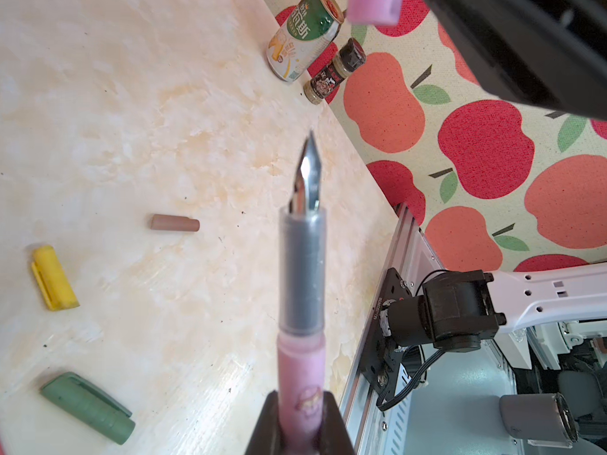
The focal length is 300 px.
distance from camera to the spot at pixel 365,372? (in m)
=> 0.375 m.
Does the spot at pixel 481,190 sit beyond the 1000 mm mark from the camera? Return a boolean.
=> False
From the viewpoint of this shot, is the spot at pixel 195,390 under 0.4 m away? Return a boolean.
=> True
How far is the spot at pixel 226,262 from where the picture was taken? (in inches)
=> 11.5 in.
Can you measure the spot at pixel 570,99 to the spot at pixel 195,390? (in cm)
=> 26.6 cm.
